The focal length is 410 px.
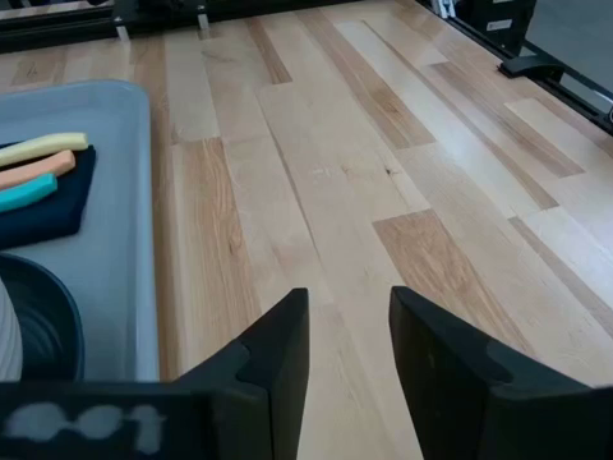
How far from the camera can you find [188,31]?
0.563 meters

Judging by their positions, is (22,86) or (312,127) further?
(22,86)

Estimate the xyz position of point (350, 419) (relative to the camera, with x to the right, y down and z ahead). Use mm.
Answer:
(21, 91, 196)

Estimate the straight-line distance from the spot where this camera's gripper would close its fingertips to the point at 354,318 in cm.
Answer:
13.0

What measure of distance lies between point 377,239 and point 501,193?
106mm

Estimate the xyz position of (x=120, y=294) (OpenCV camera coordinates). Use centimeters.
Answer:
(-11.3, 3.9, 25.4)

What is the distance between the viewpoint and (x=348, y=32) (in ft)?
1.752

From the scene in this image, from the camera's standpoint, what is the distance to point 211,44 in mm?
528

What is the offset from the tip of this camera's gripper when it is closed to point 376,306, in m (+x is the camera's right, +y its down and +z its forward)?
(0.028, 0.024, 0.131)

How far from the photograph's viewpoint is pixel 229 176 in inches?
13.14

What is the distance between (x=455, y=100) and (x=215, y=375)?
1.318ft

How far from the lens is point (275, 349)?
0.232 feet

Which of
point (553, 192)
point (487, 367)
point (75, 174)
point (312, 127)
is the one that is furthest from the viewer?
point (312, 127)

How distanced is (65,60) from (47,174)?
0.914ft

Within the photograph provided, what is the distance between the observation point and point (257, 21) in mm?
578

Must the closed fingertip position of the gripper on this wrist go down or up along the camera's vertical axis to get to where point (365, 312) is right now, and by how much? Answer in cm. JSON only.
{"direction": "down", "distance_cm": 2.7}

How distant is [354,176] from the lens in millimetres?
325

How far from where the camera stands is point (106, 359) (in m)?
0.224

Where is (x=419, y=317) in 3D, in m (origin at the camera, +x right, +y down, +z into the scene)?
(0.023, 0.018, 0.084)

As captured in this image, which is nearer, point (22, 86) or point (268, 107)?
point (268, 107)

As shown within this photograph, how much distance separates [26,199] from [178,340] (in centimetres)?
17.1

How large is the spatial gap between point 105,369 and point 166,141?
22.0 cm

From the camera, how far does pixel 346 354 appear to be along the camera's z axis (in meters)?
0.220

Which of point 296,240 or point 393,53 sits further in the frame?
point 393,53

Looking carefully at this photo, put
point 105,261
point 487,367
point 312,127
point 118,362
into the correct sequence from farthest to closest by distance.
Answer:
point 312,127
point 105,261
point 118,362
point 487,367

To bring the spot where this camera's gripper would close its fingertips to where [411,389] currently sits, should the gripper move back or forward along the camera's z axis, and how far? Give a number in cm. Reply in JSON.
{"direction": "back", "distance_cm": 2.2}

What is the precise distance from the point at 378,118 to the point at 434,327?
33.1 cm
